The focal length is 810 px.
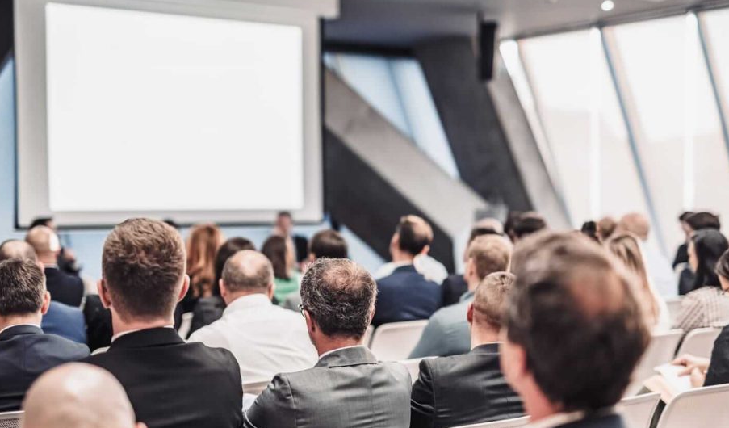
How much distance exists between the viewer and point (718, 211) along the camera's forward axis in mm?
9695

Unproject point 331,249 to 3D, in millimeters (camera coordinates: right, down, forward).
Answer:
(-212, 225, 5160)

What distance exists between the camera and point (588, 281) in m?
1.00

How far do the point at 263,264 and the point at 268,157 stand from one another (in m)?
4.75

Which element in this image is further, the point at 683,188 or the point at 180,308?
the point at 683,188

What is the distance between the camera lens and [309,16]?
8407mm

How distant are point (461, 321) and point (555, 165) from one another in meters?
8.25

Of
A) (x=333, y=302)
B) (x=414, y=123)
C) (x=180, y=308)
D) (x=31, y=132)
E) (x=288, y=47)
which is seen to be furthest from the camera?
(x=414, y=123)

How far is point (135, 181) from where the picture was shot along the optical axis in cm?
752

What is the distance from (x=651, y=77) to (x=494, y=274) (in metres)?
8.27

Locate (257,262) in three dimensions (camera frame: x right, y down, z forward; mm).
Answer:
(-476, 217, 3576)

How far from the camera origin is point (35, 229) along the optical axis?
475 centimetres

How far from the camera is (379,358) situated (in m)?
4.15

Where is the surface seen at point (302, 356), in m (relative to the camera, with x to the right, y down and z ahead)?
(-0.26, 0.59, 3.34)

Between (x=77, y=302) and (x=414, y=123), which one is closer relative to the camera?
(x=77, y=302)

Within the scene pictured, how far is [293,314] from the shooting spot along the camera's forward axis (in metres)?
3.42

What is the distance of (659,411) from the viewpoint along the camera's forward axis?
9.95 ft

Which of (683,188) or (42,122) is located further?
(683,188)

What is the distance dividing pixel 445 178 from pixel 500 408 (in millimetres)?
8034

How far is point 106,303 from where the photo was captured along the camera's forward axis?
82.0 inches

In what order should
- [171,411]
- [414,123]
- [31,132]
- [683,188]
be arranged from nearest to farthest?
[171,411], [31,132], [683,188], [414,123]

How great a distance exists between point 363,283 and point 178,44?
5894 millimetres

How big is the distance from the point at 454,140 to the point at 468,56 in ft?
4.16
